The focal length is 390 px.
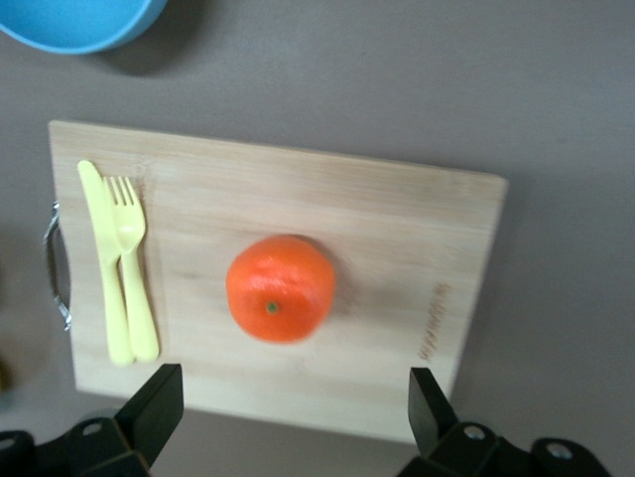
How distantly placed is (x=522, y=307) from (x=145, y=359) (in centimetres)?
31.6

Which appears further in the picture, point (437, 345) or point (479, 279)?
point (437, 345)

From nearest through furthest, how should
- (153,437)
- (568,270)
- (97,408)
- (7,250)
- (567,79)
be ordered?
(153,437), (567,79), (568,270), (7,250), (97,408)

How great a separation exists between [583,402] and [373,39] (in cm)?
34.4

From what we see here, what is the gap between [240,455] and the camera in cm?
37.3

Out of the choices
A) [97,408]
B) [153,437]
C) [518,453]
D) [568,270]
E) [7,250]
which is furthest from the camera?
[97,408]

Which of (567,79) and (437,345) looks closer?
(567,79)

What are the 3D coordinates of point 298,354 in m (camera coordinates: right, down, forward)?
(-0.019, 0.093, 0.322)

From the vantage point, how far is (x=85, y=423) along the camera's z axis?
10.4 centimetres

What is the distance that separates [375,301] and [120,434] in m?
0.222

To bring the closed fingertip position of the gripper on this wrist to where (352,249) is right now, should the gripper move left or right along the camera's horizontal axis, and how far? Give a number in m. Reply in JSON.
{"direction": "right", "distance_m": 0.034}

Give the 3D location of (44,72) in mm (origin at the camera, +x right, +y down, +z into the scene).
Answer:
(-200, -123, 276)

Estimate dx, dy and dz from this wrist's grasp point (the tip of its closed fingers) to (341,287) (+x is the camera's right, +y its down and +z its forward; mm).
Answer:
(27, -27, 135)

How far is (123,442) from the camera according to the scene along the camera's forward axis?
0.322 feet

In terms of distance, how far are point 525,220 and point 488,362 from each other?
125 mm

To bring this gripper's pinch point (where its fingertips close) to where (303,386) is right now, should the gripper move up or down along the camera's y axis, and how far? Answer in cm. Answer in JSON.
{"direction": "down", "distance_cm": 6.2}

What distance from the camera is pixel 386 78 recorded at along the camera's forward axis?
26.3 centimetres

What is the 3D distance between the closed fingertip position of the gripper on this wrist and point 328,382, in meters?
0.175

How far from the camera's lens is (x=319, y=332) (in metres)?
0.314

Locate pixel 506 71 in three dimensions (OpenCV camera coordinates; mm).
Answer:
(125, -115, 257)

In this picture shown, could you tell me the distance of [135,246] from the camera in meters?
0.293

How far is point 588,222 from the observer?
11.17 inches

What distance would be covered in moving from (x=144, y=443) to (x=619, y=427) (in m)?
0.397

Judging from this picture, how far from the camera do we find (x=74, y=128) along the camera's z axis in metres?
0.276

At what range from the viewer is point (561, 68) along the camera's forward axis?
254 millimetres

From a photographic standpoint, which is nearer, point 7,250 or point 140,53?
point 140,53

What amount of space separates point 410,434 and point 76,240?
32.6 cm
